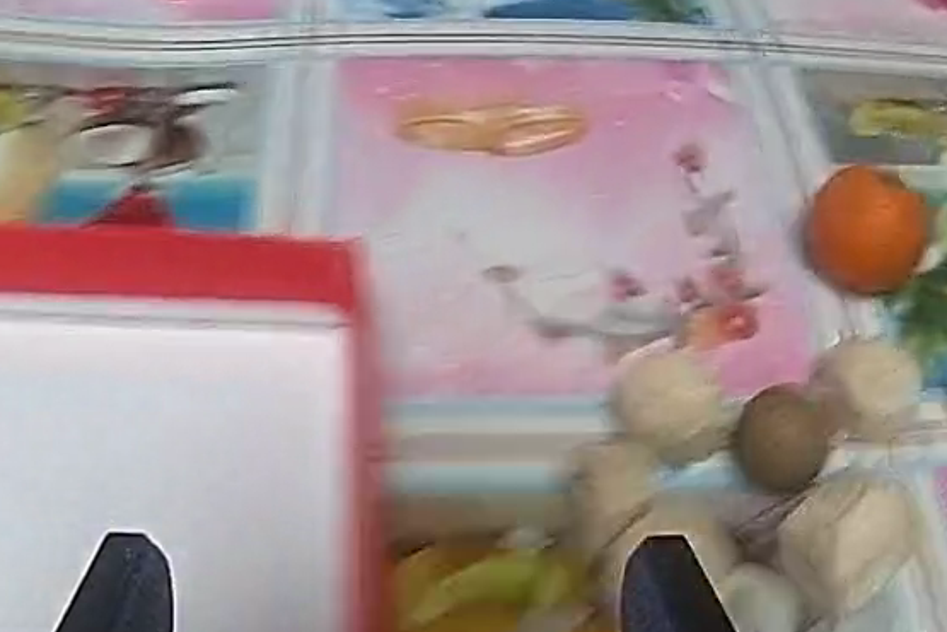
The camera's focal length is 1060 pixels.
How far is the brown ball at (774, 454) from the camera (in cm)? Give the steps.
Physical span ~ 2.4 cm
Edges: (757, 491), (806, 391)
Span in pixels = sqrt((806 - 757)**2 + (491 - 391)**2) = 111 px
Distance from the camera = focal length * physical span / span in pixels = 1060 * 2.4 / 111 = 22.9 cm
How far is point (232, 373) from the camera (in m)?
0.237
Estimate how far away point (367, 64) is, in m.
0.322
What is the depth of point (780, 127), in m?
0.304
